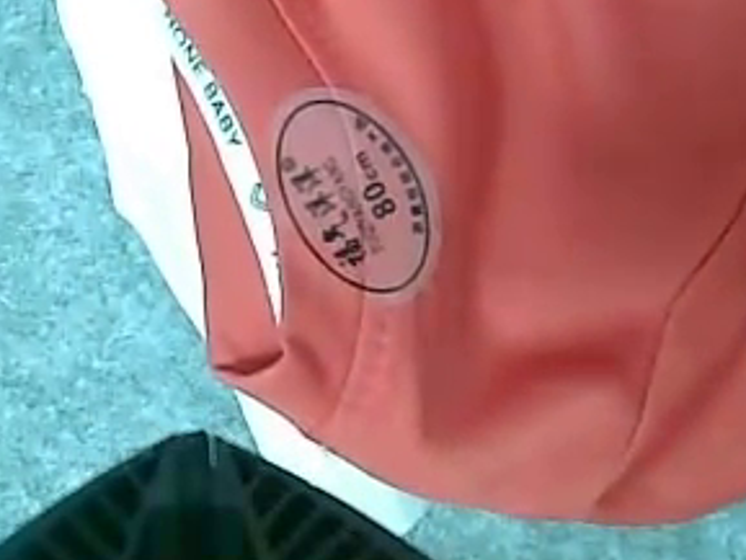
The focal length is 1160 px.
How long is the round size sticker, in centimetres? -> 3.5 cm, roughly.
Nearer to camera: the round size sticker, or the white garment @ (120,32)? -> The round size sticker is closest.
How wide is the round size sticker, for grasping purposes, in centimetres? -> roughly 2.2 cm
